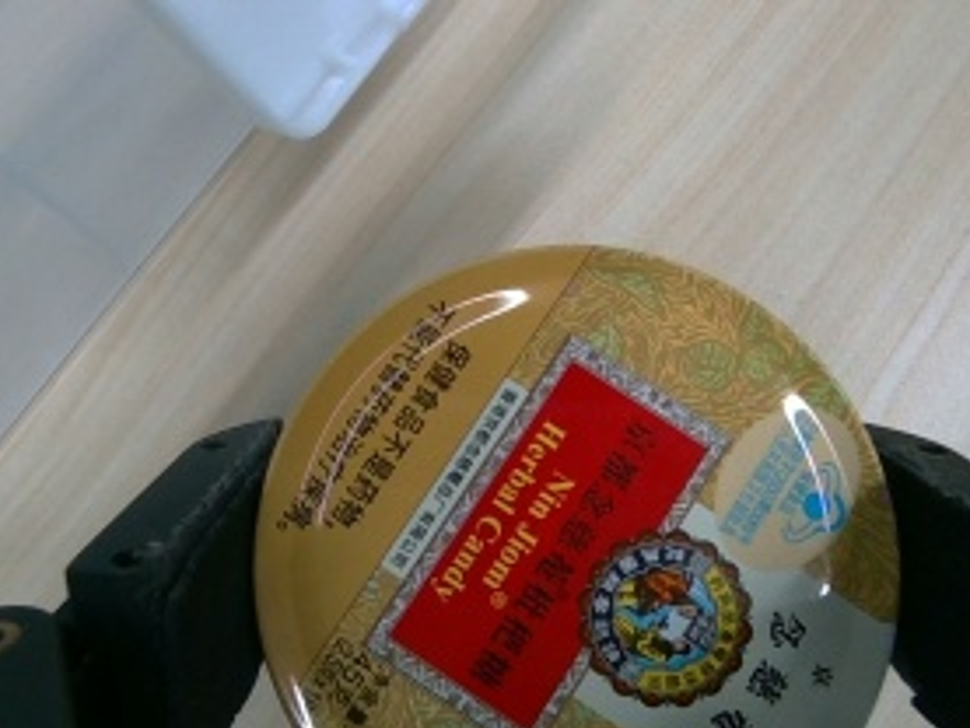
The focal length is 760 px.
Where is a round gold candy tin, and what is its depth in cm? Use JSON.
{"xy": [579, 530], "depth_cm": 7.7}
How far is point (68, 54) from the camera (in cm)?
17.2
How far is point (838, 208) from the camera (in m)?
0.17
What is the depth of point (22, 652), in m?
0.06
